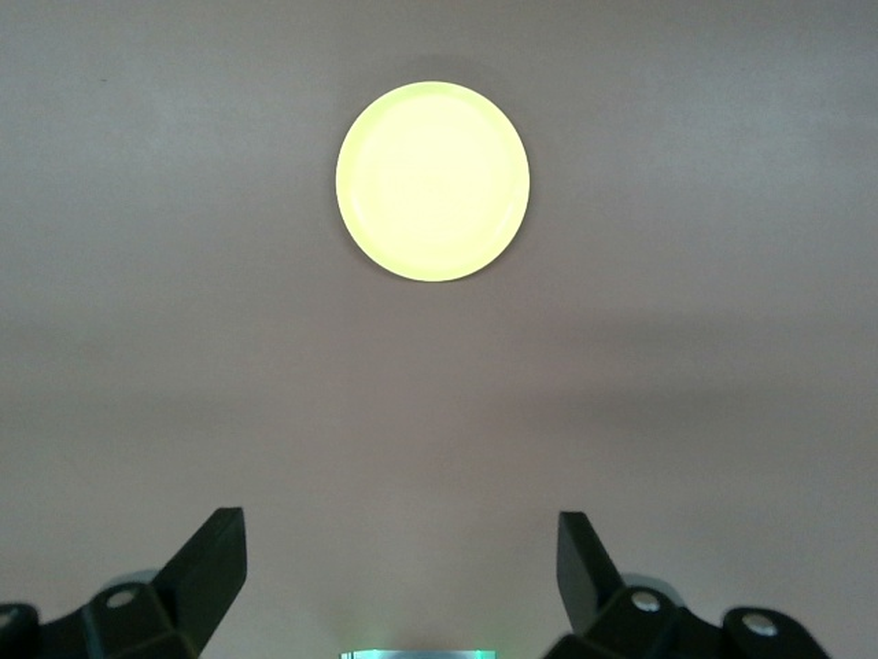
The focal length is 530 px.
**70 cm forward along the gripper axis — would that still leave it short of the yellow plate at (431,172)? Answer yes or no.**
No

